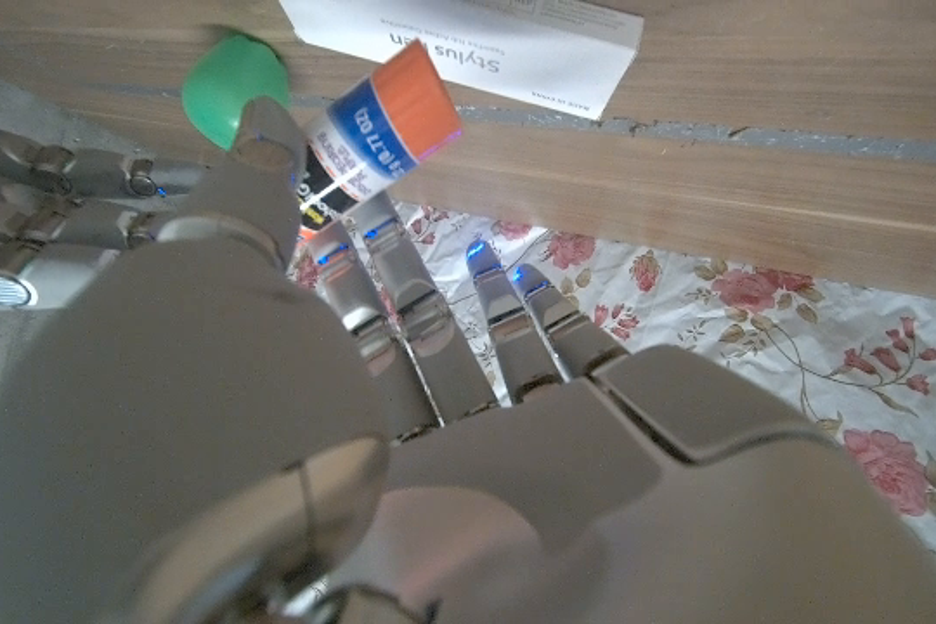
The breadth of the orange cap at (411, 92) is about 0.7 inches.
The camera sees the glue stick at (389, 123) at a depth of 4.2 inches.
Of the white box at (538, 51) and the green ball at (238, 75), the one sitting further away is the green ball.
